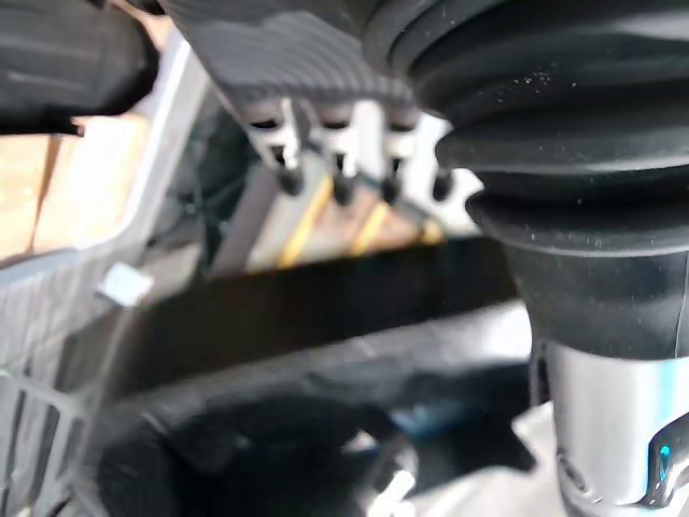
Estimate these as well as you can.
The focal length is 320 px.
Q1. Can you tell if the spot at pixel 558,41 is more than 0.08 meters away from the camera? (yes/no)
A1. No

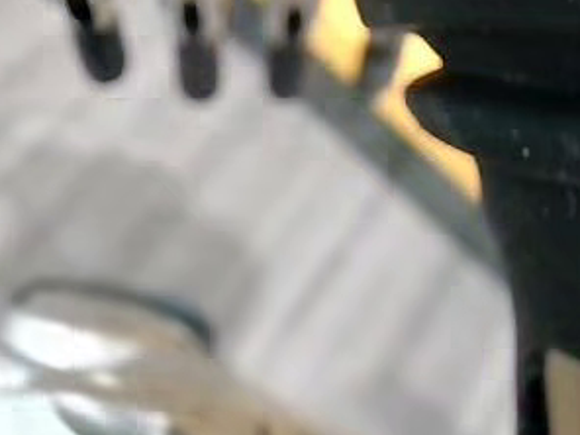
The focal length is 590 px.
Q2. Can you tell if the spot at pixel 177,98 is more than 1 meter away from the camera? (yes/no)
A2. No

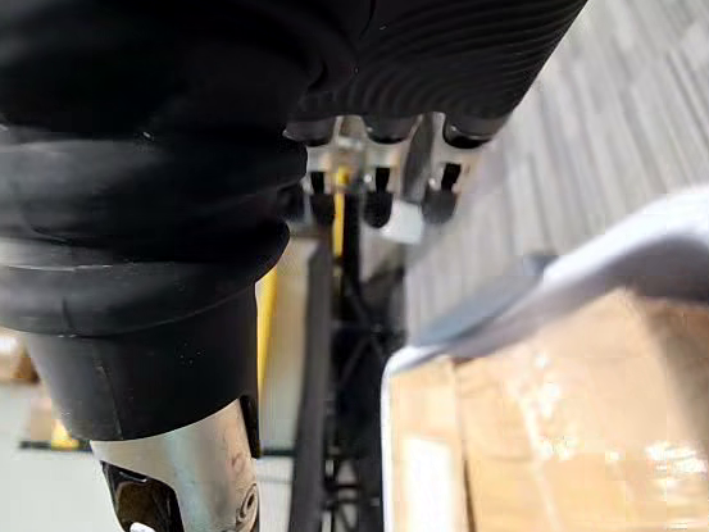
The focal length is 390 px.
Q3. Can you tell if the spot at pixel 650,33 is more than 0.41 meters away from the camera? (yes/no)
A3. Yes

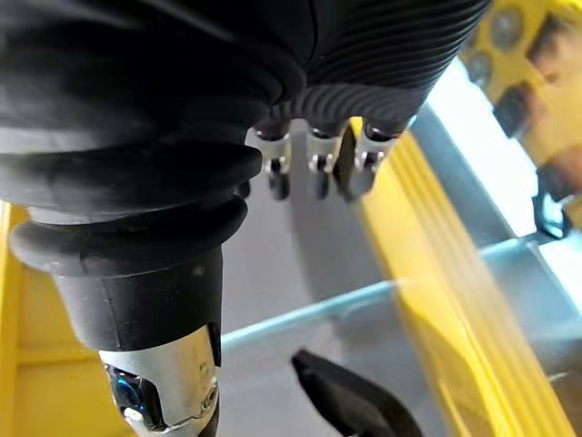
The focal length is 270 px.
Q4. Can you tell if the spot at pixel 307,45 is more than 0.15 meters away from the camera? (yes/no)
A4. No

